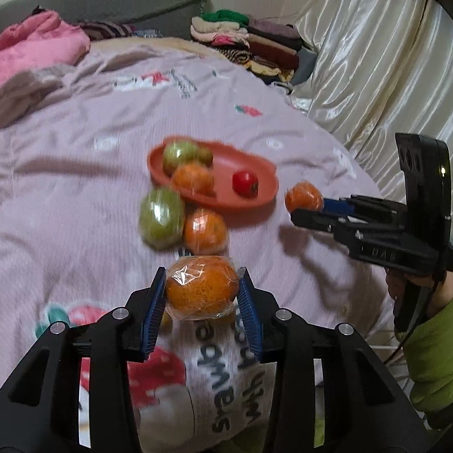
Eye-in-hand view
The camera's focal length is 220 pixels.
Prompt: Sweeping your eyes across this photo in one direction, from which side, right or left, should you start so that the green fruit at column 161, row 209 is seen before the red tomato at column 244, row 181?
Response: Left

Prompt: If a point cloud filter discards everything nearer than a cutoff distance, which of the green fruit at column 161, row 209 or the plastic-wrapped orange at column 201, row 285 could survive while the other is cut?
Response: The green fruit

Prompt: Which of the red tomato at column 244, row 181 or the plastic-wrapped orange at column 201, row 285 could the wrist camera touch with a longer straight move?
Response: The red tomato

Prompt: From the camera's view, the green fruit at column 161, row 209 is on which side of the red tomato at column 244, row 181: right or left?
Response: Left

